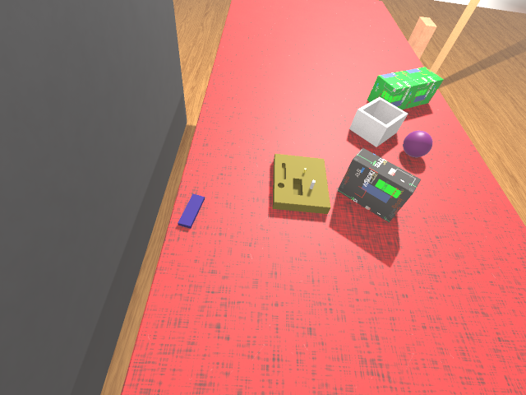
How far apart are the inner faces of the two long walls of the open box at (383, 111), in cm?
6 cm.

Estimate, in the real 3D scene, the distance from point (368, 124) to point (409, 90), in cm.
18 cm.

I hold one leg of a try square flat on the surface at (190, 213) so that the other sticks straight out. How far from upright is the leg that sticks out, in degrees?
1 degree.

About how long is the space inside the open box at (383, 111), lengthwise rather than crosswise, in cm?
7 cm.

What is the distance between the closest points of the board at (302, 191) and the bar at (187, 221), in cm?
12 cm.

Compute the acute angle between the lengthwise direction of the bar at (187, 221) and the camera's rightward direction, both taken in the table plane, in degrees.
77 degrees.

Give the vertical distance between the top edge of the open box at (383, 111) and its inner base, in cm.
5 cm.

